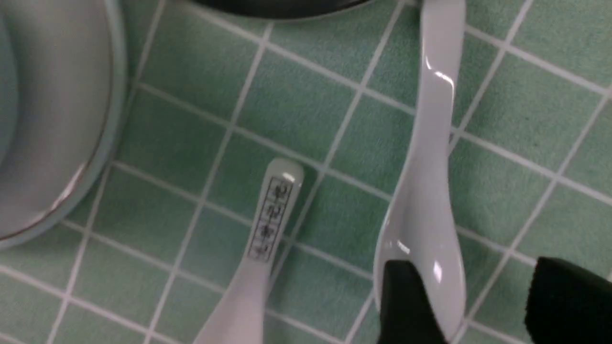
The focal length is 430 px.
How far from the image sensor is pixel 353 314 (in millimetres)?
215

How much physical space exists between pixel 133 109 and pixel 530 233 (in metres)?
0.190

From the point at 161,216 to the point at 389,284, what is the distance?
0.148 meters

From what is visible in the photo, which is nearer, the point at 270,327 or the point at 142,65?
the point at 142,65

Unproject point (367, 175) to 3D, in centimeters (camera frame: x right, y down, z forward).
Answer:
(2.4, -0.2, 19.9)

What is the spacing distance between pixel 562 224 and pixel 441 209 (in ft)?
0.187

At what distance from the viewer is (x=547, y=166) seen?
190mm

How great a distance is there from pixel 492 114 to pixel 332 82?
71 millimetres

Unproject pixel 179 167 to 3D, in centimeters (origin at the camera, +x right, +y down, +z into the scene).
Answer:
(-6.4, -0.6, 20.6)

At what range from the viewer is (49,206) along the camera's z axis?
0.193 meters

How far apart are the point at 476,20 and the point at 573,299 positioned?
12.8cm

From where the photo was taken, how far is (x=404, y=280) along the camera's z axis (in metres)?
0.097

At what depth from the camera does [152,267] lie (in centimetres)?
22.0

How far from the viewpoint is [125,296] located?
0.739 feet

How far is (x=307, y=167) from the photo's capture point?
7.89 inches

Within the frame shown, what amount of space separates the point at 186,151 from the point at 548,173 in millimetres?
163

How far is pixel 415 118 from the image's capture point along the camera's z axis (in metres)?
0.185

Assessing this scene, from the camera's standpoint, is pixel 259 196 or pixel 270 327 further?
pixel 270 327

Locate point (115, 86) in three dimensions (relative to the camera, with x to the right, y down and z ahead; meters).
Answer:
(-0.083, -0.039, 0.182)

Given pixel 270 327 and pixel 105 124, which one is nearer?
pixel 105 124

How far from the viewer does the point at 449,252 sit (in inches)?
7.38
